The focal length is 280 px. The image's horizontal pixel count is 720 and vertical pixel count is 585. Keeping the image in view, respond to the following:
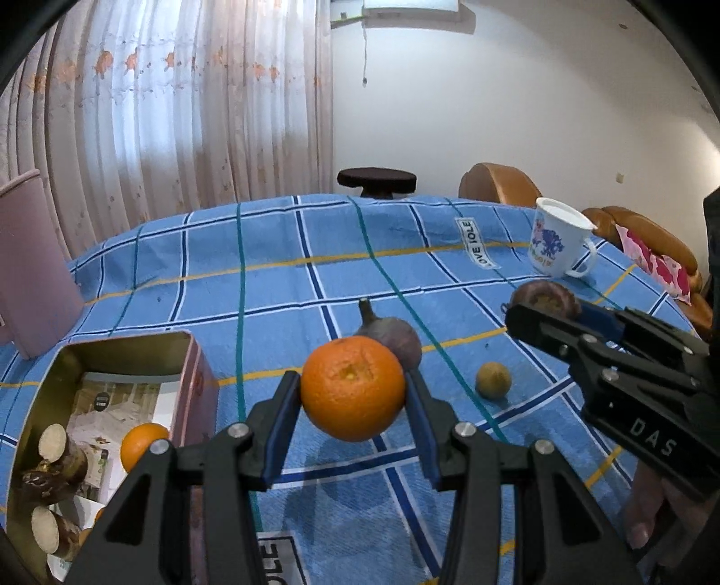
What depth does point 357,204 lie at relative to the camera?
1.137 ft

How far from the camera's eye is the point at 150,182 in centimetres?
81.6

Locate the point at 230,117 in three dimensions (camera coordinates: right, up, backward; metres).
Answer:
(-0.613, 0.961, -1.042)

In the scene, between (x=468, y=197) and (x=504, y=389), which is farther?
(x=468, y=197)

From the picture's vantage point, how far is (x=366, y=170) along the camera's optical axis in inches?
78.95

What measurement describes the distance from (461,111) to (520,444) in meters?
2.532

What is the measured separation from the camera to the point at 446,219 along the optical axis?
356mm

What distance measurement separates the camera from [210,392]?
158 millimetres

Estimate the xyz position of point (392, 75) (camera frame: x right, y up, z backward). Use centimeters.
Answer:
(34.2, 199.7, -172.0)

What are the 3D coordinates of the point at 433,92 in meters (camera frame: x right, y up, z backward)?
(0.686, 1.829, -1.734)

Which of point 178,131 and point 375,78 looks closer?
point 178,131

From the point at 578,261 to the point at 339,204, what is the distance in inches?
15.19

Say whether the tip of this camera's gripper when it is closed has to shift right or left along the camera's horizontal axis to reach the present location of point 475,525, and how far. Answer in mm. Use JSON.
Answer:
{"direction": "right", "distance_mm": 27}

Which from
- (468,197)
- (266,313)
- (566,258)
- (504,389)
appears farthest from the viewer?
(468,197)

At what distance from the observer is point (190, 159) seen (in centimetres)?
93.7

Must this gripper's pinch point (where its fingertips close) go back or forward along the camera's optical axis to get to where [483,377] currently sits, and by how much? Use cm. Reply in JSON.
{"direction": "forward", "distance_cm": 3.8}

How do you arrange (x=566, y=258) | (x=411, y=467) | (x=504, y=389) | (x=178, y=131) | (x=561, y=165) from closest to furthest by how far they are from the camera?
(x=411, y=467), (x=504, y=389), (x=566, y=258), (x=178, y=131), (x=561, y=165)

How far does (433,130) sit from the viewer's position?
6.383 ft

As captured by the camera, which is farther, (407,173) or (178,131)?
(407,173)

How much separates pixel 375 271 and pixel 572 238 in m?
0.283

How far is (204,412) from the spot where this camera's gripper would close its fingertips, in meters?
0.093

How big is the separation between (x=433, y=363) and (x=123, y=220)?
106.5 centimetres

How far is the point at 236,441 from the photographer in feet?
0.229

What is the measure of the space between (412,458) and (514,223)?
0.409 metres

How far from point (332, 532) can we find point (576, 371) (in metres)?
0.134

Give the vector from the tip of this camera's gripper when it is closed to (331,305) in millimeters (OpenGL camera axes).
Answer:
(-19, 37, -127)

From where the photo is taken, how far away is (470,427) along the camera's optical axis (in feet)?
0.248
